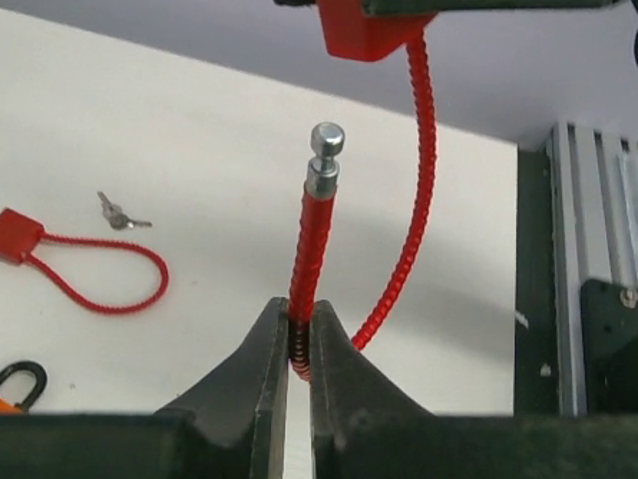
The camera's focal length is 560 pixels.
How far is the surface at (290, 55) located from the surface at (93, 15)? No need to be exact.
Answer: 23cm.
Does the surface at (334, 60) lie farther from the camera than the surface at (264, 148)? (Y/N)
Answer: Y.
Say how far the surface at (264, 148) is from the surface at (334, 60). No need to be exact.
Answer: 16cm.
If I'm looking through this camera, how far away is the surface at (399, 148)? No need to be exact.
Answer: 55cm.
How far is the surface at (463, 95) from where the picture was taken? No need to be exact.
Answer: 62cm.
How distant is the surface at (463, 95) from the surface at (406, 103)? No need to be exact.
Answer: 6cm.
